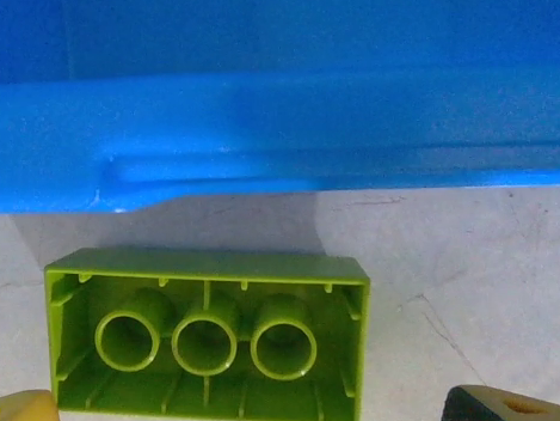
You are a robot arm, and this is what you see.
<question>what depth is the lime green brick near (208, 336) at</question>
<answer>roughly 10 centimetres</answer>
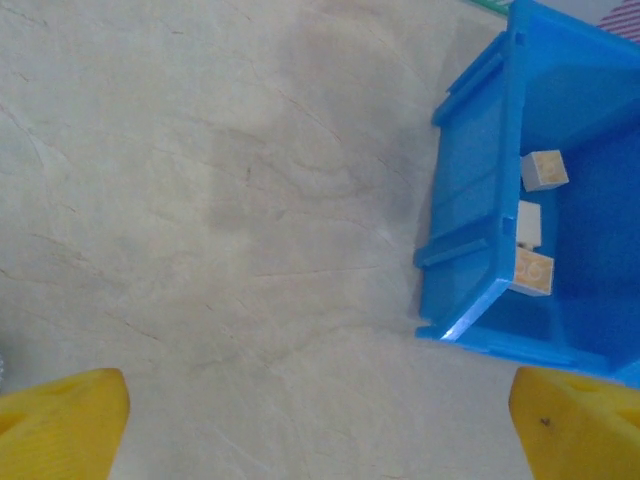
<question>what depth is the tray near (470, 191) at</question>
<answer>roughly 28 centimetres</answer>
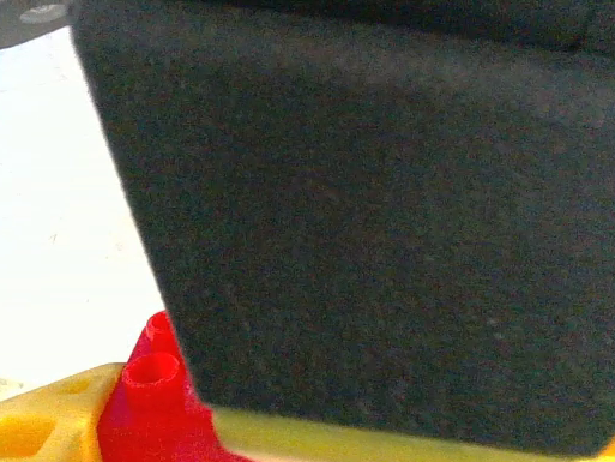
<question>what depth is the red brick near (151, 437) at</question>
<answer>roughly 7 centimetres</answer>
